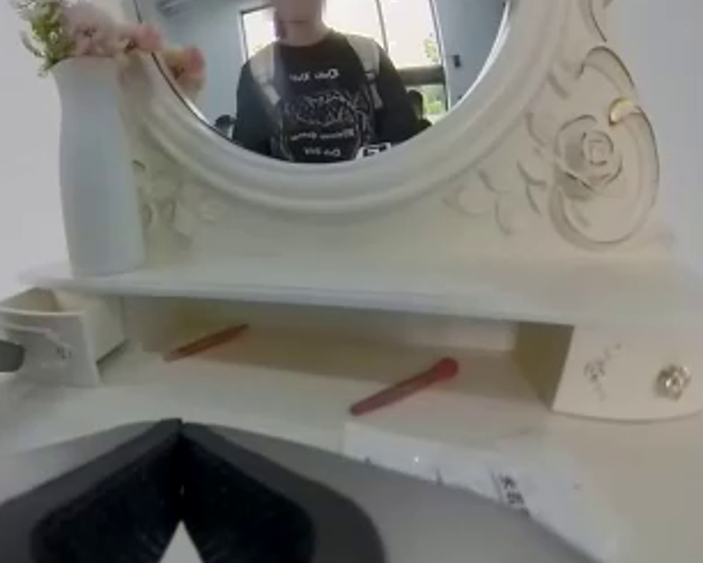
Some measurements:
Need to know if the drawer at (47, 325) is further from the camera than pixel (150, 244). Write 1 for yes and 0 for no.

0

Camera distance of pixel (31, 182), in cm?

~41.9 cm

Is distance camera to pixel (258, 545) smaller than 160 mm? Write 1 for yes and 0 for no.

1

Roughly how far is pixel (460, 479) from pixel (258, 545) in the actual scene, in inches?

~7.0 in

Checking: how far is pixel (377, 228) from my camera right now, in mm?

~359 mm

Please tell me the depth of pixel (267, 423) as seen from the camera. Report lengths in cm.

~24.9 cm

